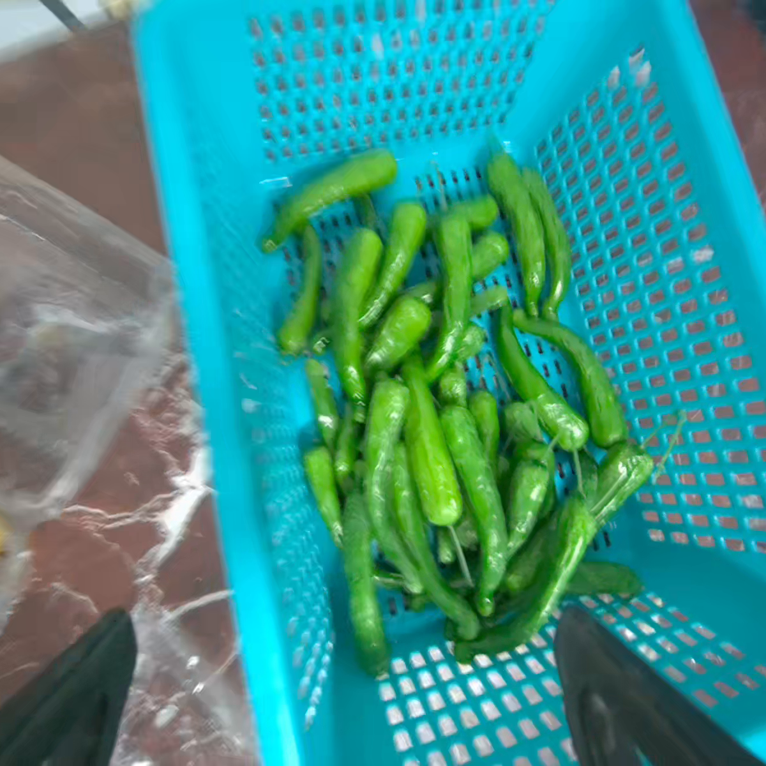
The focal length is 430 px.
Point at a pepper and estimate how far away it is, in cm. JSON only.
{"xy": [366, 171], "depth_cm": 28.2}
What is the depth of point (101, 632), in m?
0.084
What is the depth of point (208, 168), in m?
0.206
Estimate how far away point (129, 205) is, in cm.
28.0
